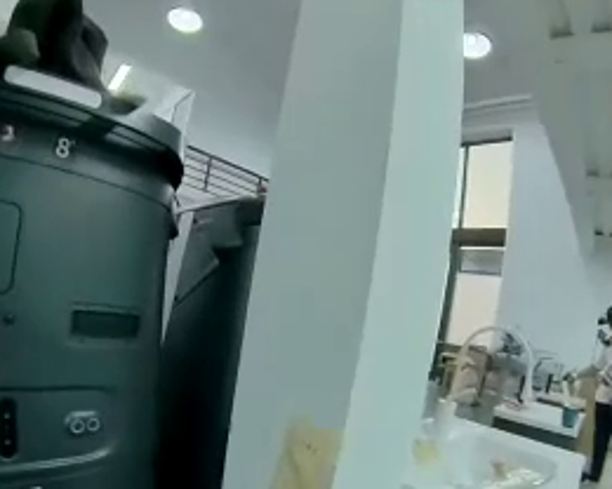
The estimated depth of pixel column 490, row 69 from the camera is 513cm.
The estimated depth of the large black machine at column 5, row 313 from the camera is 38cm.
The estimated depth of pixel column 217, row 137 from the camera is 652cm.
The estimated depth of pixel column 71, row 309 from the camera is 45cm.
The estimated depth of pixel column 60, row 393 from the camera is 42cm.
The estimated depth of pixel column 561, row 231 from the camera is 477cm.
